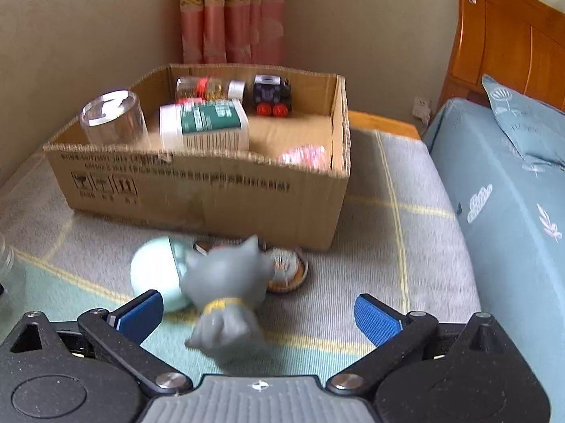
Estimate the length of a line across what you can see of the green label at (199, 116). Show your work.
Physical size ≈ 5.3 cm
Edge pixels: (180, 119), (237, 113)
Apparent size = √((237 - 180)² + (119 - 113)²) = 57 px
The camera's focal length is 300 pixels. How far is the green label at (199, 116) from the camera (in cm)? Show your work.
Distance = focal length × physical size / apparent size = 300 × 5.3 / 57 = 27.9 cm
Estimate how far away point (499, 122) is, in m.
0.75
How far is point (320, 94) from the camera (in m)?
0.37
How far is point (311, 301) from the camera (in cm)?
20.2
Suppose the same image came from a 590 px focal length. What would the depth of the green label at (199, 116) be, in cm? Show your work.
Distance = focal length × physical size / apparent size = 590 × 5.3 / 57 = 54.9 cm
